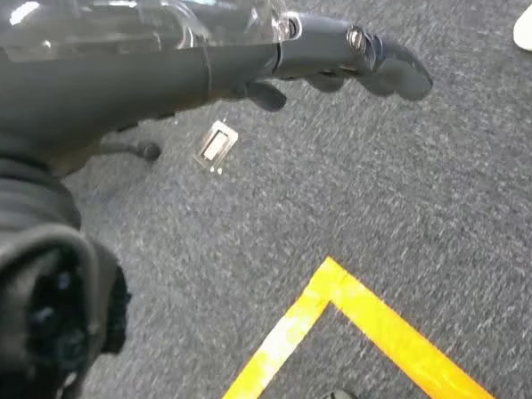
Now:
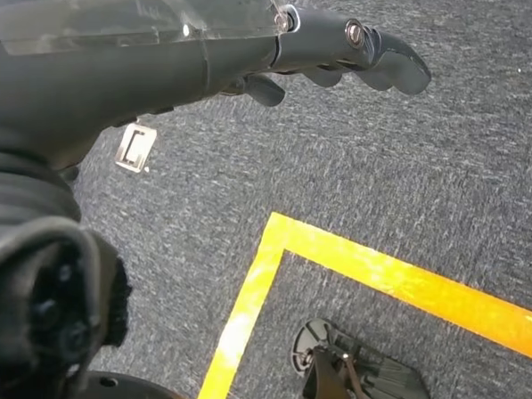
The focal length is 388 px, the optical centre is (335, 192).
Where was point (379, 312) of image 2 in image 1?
out of view
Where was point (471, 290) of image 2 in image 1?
out of view
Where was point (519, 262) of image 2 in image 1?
out of view
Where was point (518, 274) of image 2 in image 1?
out of view
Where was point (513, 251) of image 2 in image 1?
out of view
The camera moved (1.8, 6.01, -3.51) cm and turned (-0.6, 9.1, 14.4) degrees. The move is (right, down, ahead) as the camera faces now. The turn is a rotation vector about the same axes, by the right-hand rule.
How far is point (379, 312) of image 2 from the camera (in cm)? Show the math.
Same point in image 1: out of view, so can't triangulate
Depth by eye ~ 42.7 cm
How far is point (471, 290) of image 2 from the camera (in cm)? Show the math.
Same point in image 1: out of view, so can't triangulate
Depth by eye ~ 38.7 cm
